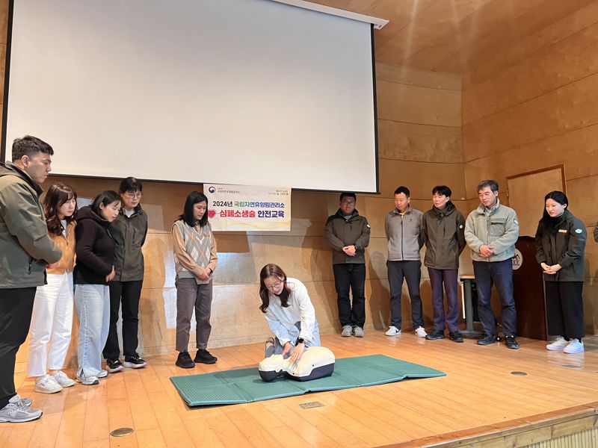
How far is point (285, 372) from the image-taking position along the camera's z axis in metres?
2.85

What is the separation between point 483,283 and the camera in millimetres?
3992

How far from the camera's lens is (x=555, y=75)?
4625 mm

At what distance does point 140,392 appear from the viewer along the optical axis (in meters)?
2.69

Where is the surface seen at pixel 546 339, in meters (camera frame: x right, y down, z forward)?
(2.21, 1.03, 3.99)

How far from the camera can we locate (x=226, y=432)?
1.99m

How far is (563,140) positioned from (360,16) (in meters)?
2.41

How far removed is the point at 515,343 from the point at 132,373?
3.03 metres

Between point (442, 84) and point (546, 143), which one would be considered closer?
point (546, 143)

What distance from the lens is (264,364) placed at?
2.75 m

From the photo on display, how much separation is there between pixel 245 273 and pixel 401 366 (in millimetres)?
1879

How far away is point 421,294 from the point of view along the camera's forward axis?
5.27 metres

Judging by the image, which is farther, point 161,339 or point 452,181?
point 452,181

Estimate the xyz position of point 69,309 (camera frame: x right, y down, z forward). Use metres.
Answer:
(-1.45, 0.54, 2.81)

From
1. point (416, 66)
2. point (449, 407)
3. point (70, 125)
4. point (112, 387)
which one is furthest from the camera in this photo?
point (416, 66)

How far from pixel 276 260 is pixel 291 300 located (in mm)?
1661

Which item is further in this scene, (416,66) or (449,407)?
(416,66)

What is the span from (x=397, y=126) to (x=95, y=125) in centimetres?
339

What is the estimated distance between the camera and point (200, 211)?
3445 millimetres

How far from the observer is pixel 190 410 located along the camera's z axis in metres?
2.32

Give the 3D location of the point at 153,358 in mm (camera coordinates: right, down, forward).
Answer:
(-1211, 1124, 3727)

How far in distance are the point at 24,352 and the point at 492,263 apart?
386 cm

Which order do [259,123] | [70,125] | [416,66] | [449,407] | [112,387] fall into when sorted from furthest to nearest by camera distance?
[416,66], [259,123], [70,125], [112,387], [449,407]
